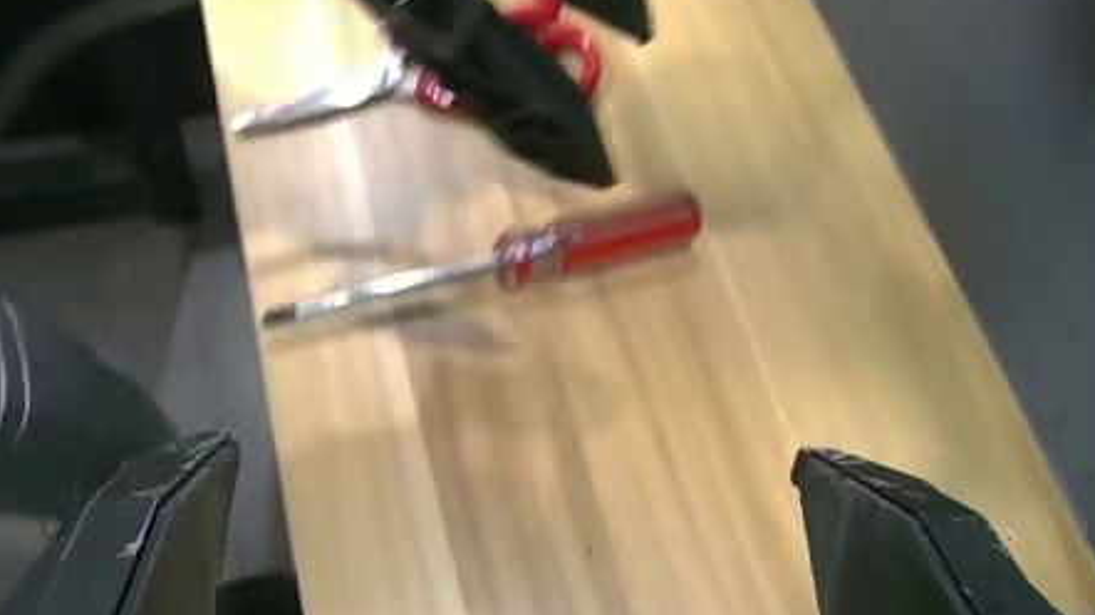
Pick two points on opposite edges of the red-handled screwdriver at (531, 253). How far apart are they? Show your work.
True size ≈ 18.0 cm
Edge pixels: (266, 312), (699, 217)
Size in pixels = √((699 − 266)² + (312 − 217)²) = 443 px
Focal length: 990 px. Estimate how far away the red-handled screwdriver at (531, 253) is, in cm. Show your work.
Depth = focal length × true size / size in pixels = 990 × 18.0 / 443 = 40.2 cm
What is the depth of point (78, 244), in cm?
109.6
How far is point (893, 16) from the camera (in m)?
0.423
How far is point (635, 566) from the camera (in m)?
0.353
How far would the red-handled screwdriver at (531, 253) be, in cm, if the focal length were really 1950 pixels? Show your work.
Depth = focal length × true size / size in pixels = 1950 × 18.0 / 443 = 79.2 cm
